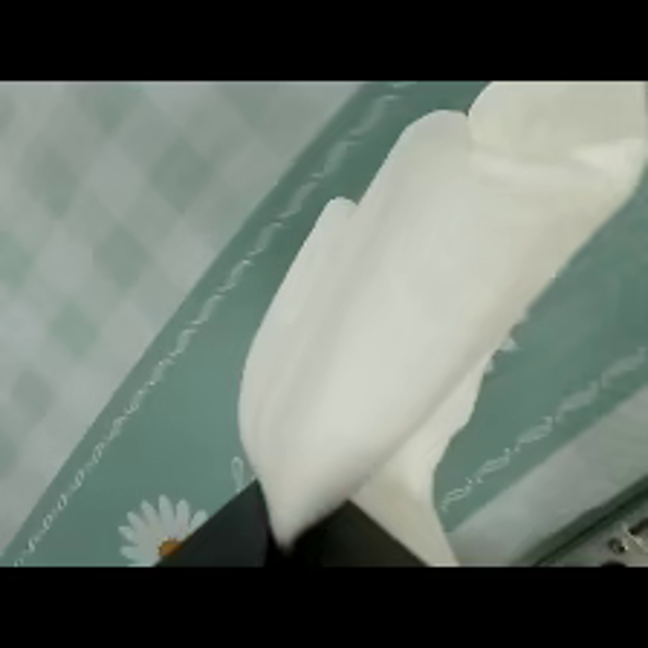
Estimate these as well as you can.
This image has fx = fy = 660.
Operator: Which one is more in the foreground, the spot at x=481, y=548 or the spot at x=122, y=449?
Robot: spot at x=481, y=548
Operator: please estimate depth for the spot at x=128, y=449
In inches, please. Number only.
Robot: 23.2
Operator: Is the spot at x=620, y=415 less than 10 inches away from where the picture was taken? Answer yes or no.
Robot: no
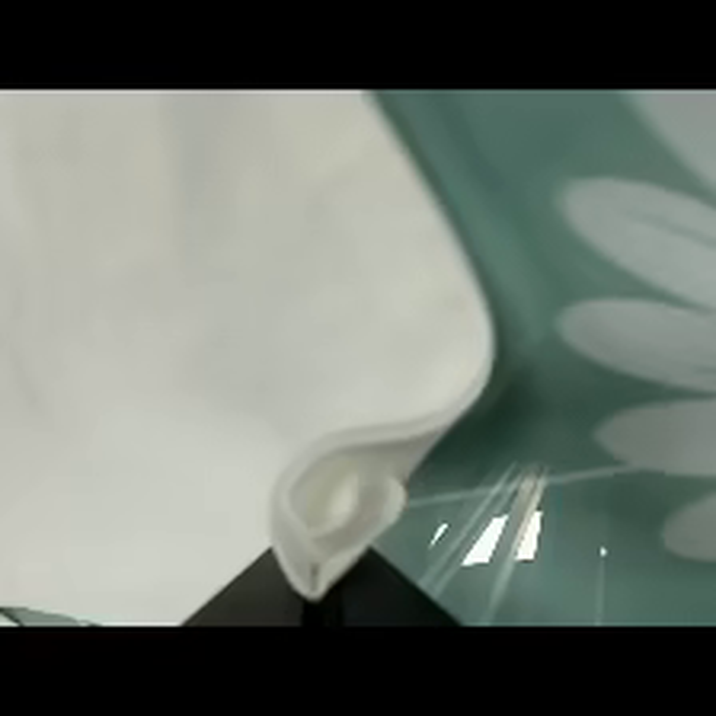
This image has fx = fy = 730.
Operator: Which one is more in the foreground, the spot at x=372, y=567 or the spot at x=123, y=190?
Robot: spot at x=372, y=567
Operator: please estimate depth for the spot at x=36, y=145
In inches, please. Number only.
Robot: 8.2
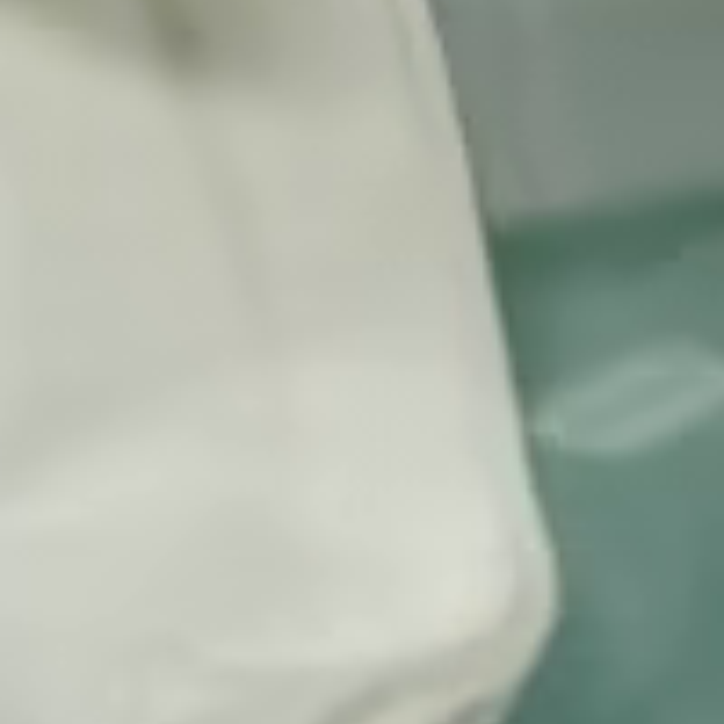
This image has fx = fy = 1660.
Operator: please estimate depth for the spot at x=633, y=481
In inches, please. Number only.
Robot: 7.4
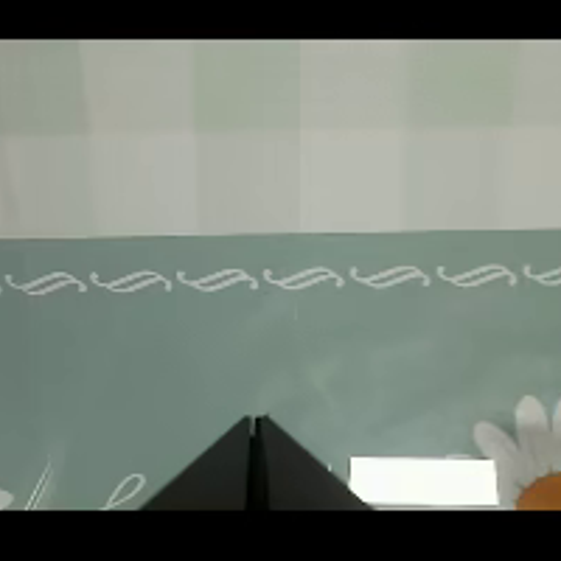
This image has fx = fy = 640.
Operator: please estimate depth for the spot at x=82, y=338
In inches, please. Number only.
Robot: 11.2
